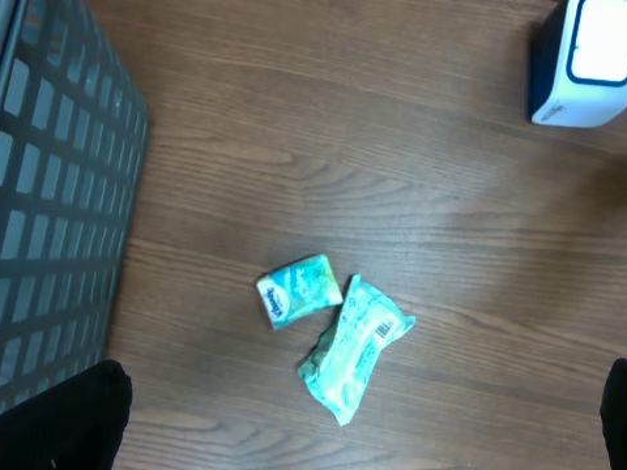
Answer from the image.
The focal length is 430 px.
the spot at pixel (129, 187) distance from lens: 16.1 inches
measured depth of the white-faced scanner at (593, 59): 15.4 inches
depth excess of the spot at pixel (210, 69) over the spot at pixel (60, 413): 15.3 inches
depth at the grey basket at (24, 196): 9.5 inches
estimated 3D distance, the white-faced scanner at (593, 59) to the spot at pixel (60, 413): 19.4 inches
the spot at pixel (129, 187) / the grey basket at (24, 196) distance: 6.7 inches
